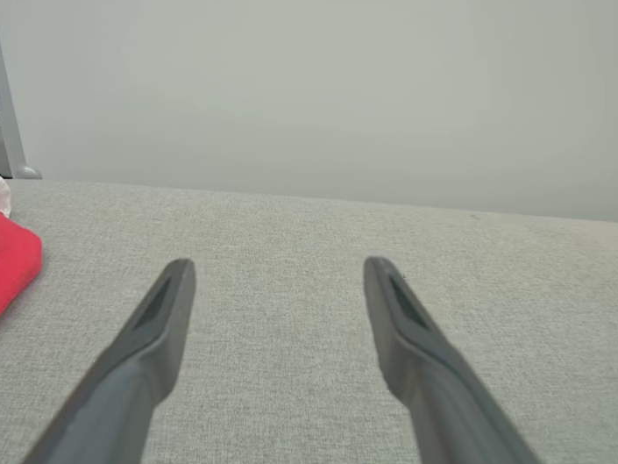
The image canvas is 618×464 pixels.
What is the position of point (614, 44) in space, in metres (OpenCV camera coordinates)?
(0.410, -0.252, 0.612)

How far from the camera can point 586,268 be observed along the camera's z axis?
41.2cm

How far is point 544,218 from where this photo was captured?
520 mm

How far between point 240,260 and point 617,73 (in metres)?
0.615

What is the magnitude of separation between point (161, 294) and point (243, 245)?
266 millimetres

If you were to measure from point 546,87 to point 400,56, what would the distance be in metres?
0.215

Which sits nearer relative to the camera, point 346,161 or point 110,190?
point 110,190

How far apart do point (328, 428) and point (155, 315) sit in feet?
0.560

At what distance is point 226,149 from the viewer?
0.671 metres

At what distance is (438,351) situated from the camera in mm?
78

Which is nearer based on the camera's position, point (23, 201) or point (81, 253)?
point (81, 253)

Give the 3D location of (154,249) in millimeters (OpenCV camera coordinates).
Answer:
(-122, 14, 331)

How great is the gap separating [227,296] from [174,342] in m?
0.219

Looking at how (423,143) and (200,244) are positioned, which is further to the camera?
(423,143)

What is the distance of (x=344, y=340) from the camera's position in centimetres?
27.8

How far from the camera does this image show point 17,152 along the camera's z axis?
661 mm

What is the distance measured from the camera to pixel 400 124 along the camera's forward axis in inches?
26.00

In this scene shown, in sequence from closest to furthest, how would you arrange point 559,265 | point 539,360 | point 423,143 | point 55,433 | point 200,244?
point 55,433 < point 539,360 < point 200,244 < point 559,265 < point 423,143

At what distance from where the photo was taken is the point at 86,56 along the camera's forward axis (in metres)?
0.586

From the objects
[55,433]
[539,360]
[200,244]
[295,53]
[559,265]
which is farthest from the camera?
[295,53]

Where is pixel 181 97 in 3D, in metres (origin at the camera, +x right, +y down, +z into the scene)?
(-0.187, -0.199, 0.623)

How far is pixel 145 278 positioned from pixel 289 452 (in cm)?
16.0

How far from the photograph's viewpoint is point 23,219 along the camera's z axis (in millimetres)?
347
